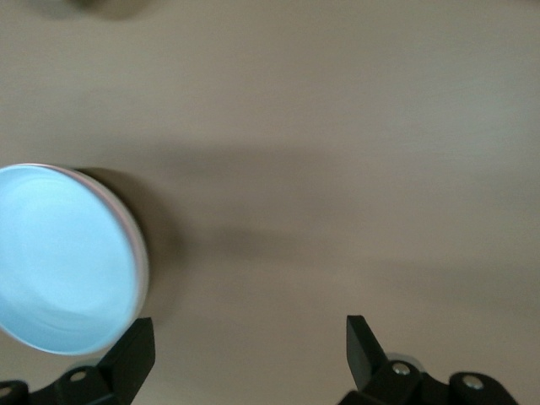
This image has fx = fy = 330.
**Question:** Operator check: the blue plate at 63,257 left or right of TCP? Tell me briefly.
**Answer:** Pretty sure it's left.

